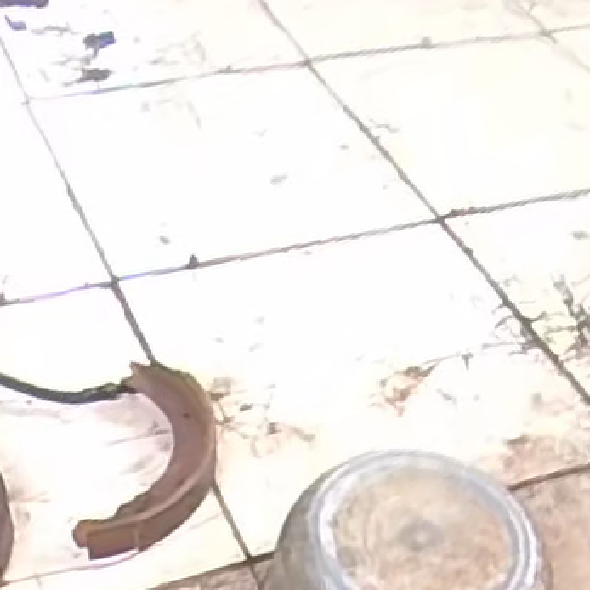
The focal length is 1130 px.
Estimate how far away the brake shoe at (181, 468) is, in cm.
102.3
